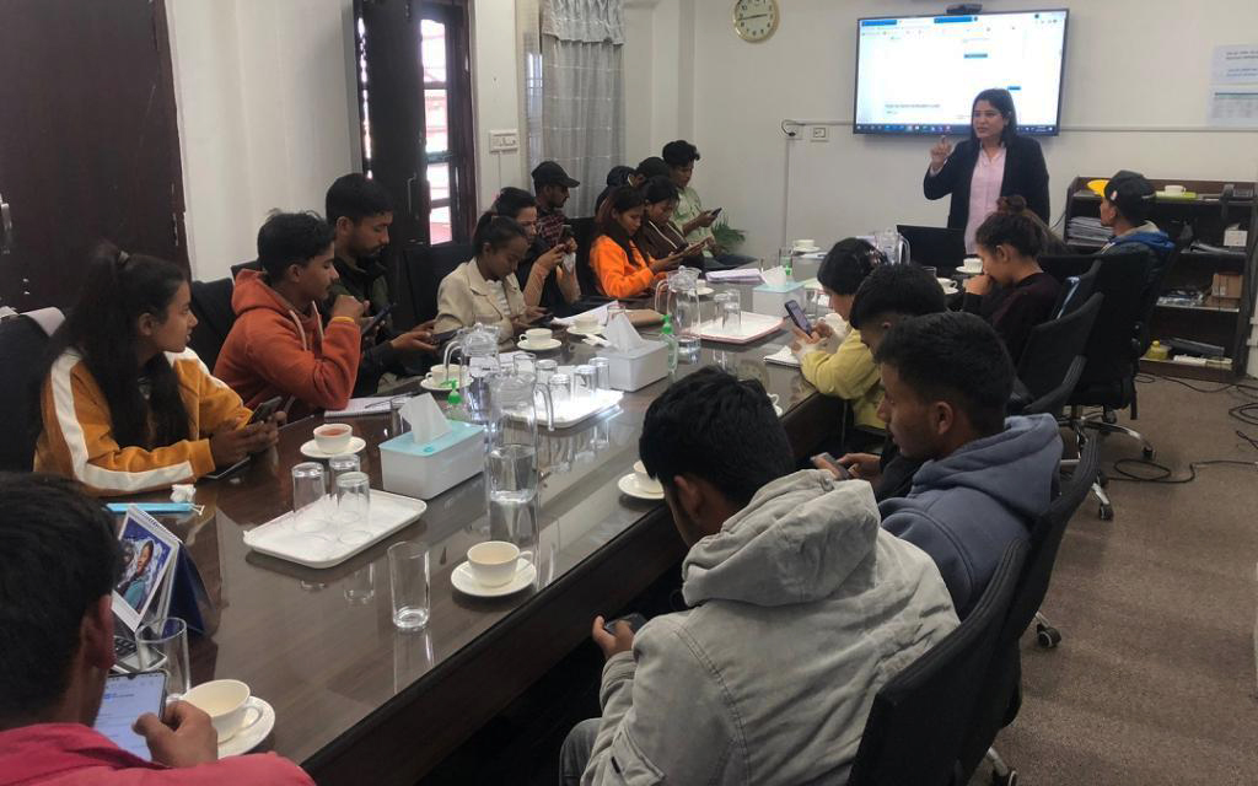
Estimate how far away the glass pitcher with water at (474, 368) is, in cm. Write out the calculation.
Edge pixels: (485, 324), (474, 422)
True size ≈ 24.4 cm
Size in pixels = sqrt((485 - 474)^2 + (422 - 324)^2) = 99 px
Focal length ≈ 970 px
Depth = focal length * true size / size in pixels = 970 * 24.4 / 99 = 239.1 cm
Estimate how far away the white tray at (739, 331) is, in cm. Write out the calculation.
Edge pixels: (700, 339), (782, 319)
True size ≈ 28.5 cm
Size in pixels = sqrt((782 - 700)^2 + (339 - 319)^2) = 84 px
Depth = focal length * true size / size in pixels = 970 * 28.5 / 84 = 329.1 cm
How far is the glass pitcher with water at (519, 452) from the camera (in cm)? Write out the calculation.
Edge pixels: (518, 371), (510, 543)
True size ≈ 31.6 cm
Size in pixels = sqrt((518 - 510)^2 + (543 - 371)^2) = 172 px
Depth = focal length * true size / size in pixels = 970 * 31.6 / 172 = 178.2 cm
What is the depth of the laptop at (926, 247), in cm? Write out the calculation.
Edge pixels: (902, 239), (962, 239)
True size ≈ 27.7 cm
Size in pixels = 962 - 902 = 60 px
Depth = focal length * true size / size in pixels = 970 * 27.7 / 60 = 447.8 cm
